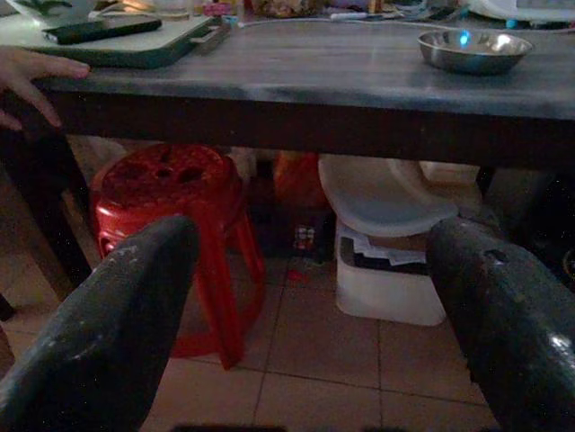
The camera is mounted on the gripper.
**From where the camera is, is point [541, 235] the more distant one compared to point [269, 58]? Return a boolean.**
true

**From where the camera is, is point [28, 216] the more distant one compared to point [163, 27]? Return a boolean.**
true

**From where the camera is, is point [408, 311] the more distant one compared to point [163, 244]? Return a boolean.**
true

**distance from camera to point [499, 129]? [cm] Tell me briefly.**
The camera is 40.8 centimeters from point [499, 129].

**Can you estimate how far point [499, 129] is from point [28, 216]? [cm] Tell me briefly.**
Roughly 73.2 centimeters in a straight line.

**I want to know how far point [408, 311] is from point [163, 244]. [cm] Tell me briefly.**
Looks like 94.4 centimeters.

